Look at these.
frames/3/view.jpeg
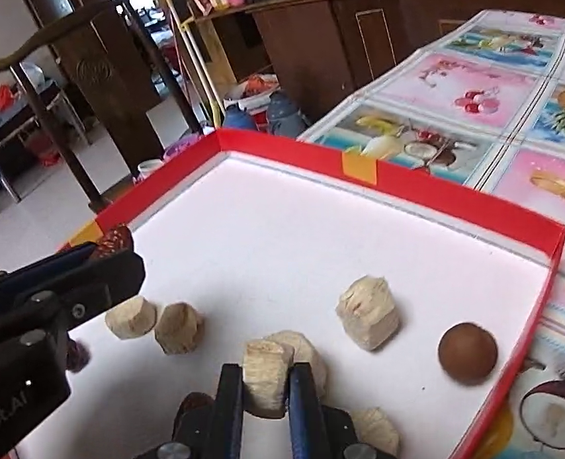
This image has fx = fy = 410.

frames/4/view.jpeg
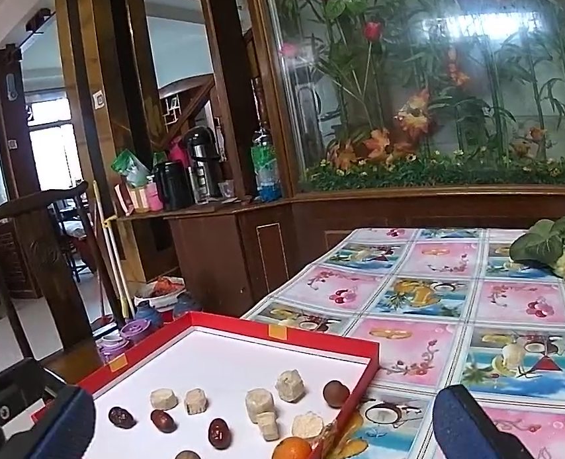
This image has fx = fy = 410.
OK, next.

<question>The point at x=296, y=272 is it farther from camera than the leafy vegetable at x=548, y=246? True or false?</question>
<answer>True.</answer>
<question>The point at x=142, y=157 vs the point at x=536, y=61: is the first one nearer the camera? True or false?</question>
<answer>False.</answer>
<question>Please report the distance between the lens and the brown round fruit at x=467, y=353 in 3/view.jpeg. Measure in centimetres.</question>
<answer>Approximately 13.3 cm.</answer>
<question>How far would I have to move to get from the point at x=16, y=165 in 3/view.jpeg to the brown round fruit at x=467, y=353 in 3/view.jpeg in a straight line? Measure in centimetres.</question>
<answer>Approximately 424.1 cm.</answer>
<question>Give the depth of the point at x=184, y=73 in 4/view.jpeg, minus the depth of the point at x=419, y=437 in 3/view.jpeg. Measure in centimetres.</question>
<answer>493.1 cm.</answer>
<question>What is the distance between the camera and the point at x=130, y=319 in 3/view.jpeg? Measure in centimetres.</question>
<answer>Approximately 19.5 cm.</answer>
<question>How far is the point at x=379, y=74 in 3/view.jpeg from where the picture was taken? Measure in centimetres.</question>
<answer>Approximately 142.2 cm.</answer>
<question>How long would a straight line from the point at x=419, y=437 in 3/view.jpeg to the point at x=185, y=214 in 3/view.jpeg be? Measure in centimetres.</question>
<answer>Approximately 20.9 cm.</answer>
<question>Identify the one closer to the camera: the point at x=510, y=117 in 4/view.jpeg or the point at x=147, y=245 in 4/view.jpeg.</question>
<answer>The point at x=510, y=117 in 4/view.jpeg.</answer>
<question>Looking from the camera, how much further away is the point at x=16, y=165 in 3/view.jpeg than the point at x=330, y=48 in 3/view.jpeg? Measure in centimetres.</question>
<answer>Approximately 195.8 cm.</answer>
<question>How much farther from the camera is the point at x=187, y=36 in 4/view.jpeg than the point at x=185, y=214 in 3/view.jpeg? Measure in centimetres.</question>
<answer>441.7 cm.</answer>
